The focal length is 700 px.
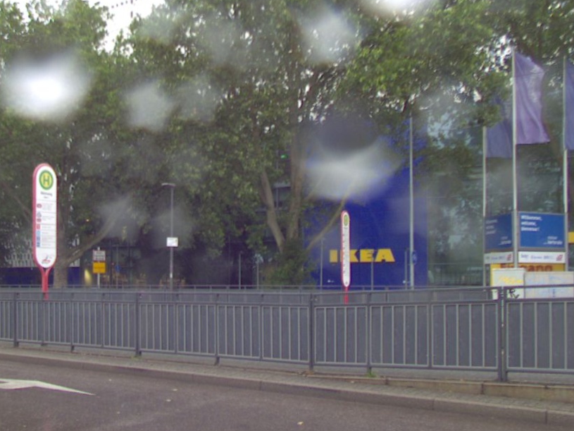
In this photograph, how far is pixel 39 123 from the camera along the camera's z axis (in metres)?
36.9

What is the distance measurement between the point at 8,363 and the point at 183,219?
35458 millimetres

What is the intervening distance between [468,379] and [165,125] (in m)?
29.4

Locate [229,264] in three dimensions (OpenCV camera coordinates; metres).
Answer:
(-5.60, 4.59, 68.76)

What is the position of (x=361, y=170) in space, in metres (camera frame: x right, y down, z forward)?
(3.21, -1.94, 33.42)

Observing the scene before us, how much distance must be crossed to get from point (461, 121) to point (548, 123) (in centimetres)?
1003

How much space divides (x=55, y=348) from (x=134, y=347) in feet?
6.72

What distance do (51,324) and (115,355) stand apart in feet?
4.72

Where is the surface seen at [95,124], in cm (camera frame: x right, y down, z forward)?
(-1086, -509, 3912)

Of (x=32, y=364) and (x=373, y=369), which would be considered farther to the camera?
(x=32, y=364)

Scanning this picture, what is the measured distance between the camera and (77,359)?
10166 mm

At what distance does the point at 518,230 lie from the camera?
3167 centimetres

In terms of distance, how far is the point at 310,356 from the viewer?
28.4 feet

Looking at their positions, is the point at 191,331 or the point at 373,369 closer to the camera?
the point at 373,369

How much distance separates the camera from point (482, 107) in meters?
29.3

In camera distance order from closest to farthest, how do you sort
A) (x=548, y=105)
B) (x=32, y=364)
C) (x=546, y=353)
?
(x=546, y=353)
(x=32, y=364)
(x=548, y=105)

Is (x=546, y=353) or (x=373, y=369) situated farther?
(x=373, y=369)

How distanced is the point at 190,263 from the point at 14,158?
893 inches

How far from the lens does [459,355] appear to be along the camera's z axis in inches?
311

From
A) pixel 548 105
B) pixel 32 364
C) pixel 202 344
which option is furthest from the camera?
pixel 548 105

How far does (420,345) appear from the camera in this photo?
8.06 meters

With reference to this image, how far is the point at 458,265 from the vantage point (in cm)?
5809

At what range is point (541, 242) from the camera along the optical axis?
1278 inches
